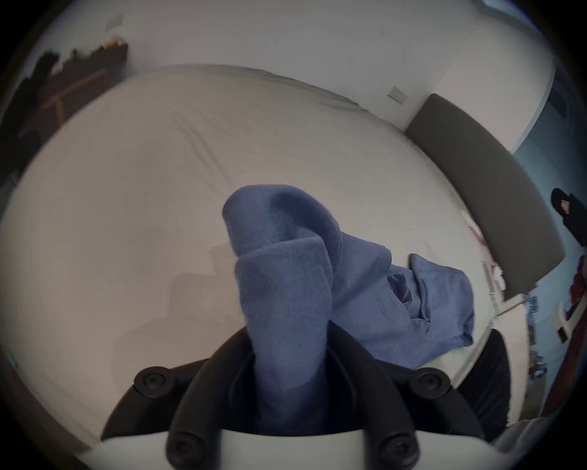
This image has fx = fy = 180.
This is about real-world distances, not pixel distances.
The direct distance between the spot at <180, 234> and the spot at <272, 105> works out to 468 millimetres.
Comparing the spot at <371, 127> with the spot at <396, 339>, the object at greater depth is the spot at <371, 127>.
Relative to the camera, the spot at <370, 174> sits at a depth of 374 millimetres.
